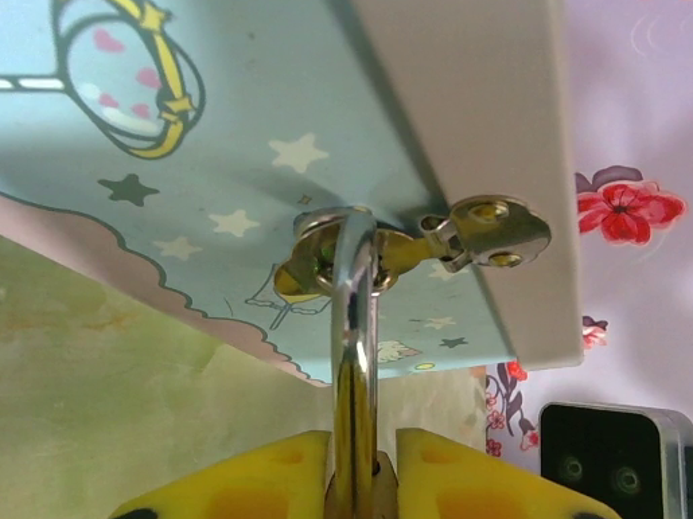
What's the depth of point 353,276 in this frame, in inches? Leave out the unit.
3
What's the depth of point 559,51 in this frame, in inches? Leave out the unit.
2
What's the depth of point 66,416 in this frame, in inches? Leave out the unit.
4
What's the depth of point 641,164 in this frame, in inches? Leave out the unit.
22
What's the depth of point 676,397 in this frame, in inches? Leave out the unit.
21
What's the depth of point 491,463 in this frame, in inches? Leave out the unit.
3
